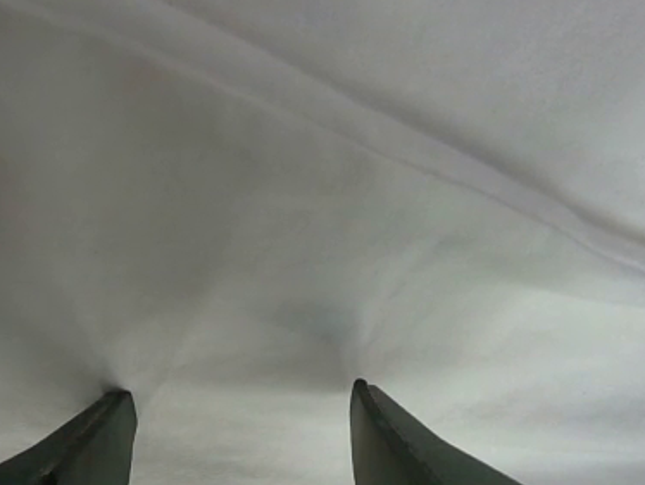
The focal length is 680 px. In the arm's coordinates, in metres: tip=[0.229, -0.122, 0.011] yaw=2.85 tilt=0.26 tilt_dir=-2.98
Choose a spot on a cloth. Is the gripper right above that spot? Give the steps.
Cloth: at (226, 161)
Going straight down, the gripper lands at: (231, 391)
Error right in the image ≈ 0.000 m
Error up in the image ≈ 0.059 m
Image right, in the arm's axes = (cos(yaw), sin(yaw)) = (cos(2.85), sin(2.85)) = (-0.958, 0.287)
Image up, in the arm's axes = (-sin(yaw), cos(yaw)) = (-0.287, -0.958)
Move = error right * image right + error up * image up = 0.000 * (-0.958, 0.287) + 0.059 * (-0.287, -0.958) = (-0.017, -0.057) m
Goal = tip + move = (0.229, -0.122) + (-0.017, -0.057) = (0.212, -0.179) m
Length of the move = sqrt((-0.017)^2 + (-0.057)^2) = 0.059 m
Lined up (within 0.02 m)? 0.059 >= 0.02, so no
